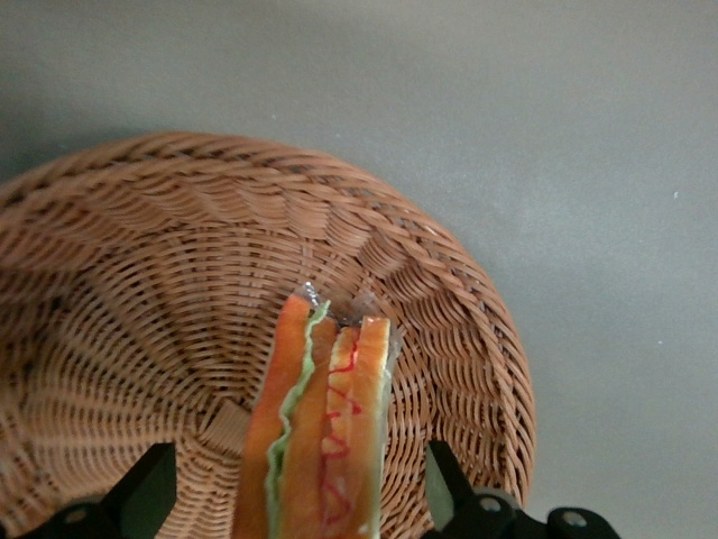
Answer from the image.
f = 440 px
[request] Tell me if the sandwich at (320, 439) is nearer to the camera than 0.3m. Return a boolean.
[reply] True
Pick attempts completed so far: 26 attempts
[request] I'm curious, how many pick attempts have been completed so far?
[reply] So far, 26 attempts have been completed.
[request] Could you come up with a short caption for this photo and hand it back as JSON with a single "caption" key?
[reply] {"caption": "A plastic-wrapped hot dog resting in a woven basket"}
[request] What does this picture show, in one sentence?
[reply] It shows a hot dog in clear wrapping lying in a brown wicker basket on a grey surface, with the dark tips of a gripper at the bottom.
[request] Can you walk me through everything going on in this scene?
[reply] A round, brown woven basket sits on a plain grey surface, and inside it is what looks like a hot dog in a bun with a wavy green strip and a red squiggle on top, wrapped in clear plastic. Two dark gripper fingers reach in from the bottom edge of the view.
